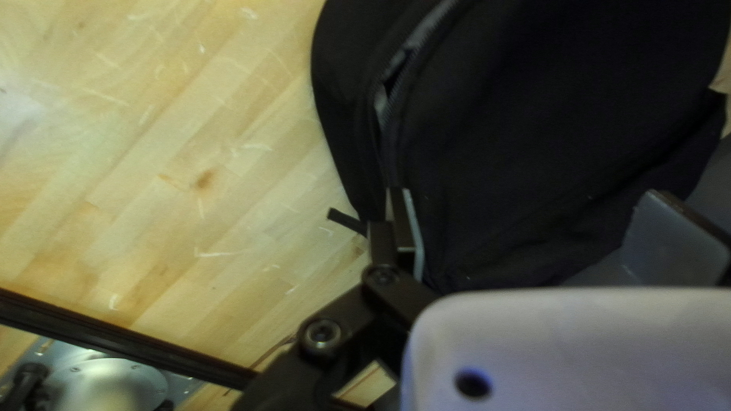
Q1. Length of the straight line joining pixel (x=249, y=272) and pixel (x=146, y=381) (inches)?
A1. 7.0

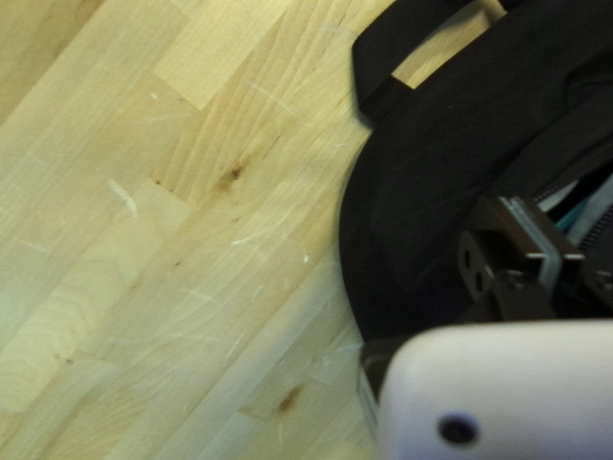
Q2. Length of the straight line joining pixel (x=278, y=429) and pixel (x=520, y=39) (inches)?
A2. 11.9

